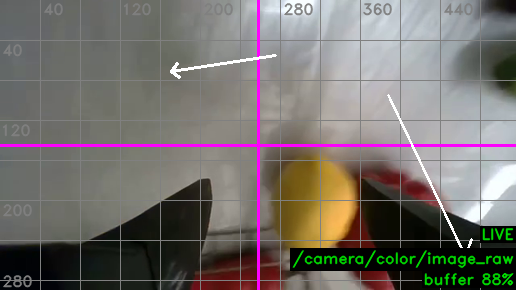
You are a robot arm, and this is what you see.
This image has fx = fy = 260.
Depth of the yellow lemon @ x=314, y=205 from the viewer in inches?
around 6.0 inches
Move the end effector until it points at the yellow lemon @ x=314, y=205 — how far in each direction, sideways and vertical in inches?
right: 0.9 inches, down: 1.2 inches
